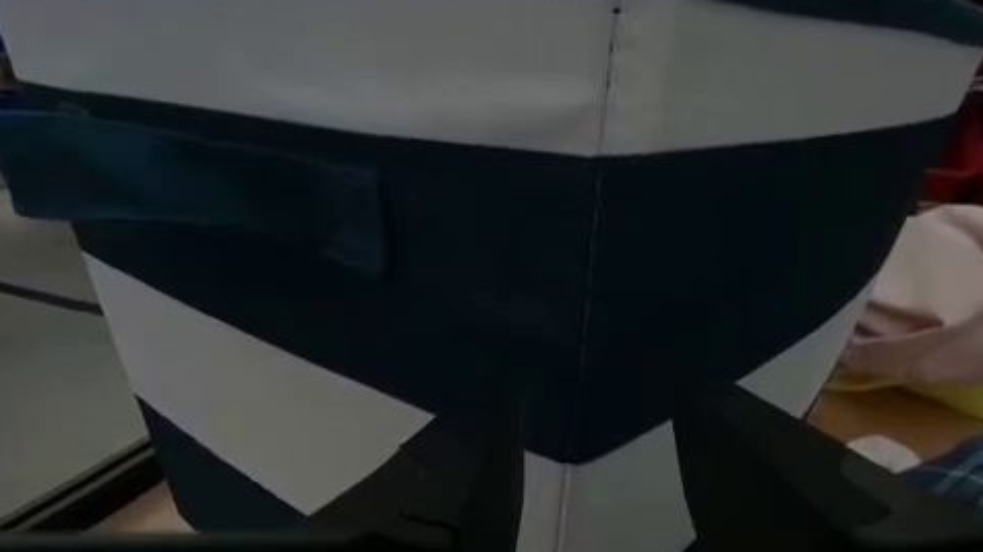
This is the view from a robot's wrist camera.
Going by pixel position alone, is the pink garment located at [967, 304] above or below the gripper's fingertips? above
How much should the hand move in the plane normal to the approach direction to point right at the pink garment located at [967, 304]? right 25.8 centimetres and down 10.4 centimetres
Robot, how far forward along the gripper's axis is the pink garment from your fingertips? 30.0 centimetres
